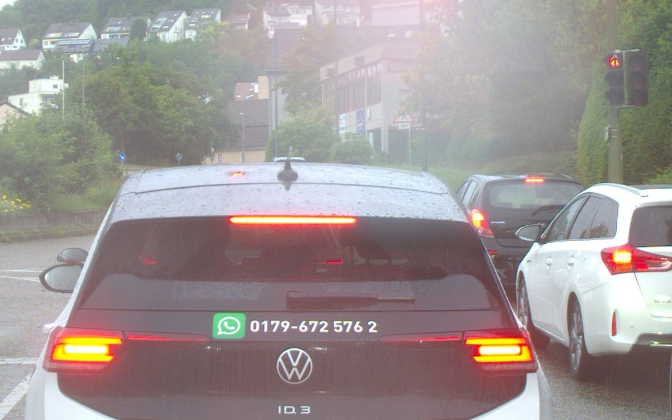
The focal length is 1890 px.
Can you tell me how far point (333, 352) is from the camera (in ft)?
19.0

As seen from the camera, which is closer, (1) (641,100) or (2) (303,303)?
(2) (303,303)

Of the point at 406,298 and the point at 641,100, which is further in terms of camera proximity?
the point at 641,100

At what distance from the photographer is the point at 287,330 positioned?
5738 mm

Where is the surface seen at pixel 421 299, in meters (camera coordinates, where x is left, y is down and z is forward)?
(-0.27, 0.28, 5.93)

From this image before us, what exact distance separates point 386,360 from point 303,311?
30 cm

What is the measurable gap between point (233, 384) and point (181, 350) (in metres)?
0.19

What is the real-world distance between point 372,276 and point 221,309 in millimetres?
474

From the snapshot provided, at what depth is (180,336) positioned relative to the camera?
5.79m

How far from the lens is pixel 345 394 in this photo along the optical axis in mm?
5768

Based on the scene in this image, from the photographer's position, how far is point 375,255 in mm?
5829

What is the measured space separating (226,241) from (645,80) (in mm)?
23771

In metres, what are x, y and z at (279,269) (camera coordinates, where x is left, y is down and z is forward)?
(0.17, 0.18, 5.83)

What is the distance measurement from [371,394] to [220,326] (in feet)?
1.66

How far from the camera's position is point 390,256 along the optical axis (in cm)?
587

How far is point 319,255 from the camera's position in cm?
583

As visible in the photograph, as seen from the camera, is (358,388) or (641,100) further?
(641,100)

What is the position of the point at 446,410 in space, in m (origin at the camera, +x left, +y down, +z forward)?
(-0.34, 0.61, 5.85)

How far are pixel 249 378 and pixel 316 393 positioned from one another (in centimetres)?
21

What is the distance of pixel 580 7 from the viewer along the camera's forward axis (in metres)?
45.9

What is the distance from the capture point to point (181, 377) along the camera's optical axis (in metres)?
5.78
